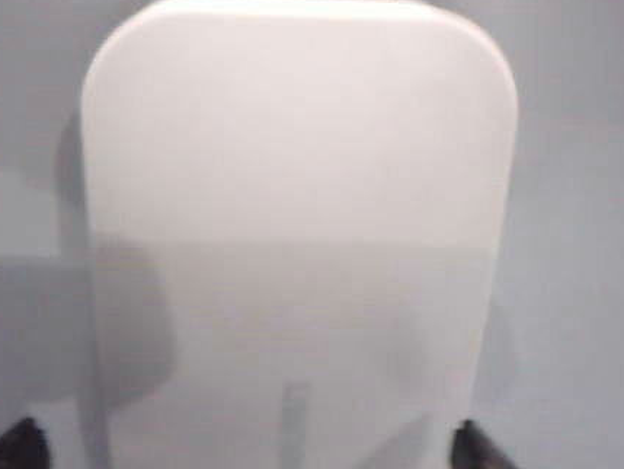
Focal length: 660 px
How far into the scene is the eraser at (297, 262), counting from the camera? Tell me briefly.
Seen from the camera, the eraser at (297, 262) lies at a depth of 10.3 centimetres.
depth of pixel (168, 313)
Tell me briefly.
The z-distance from the camera to pixel (168, 313) is 10.4 centimetres.
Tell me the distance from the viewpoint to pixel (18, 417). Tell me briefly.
The distance from the camera to pixel (18, 417) is 14.1 centimetres.
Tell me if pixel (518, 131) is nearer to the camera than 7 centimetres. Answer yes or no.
no
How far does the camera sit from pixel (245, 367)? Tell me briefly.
From where the picture was taken, pixel (245, 367) is about 11.1 centimetres away.
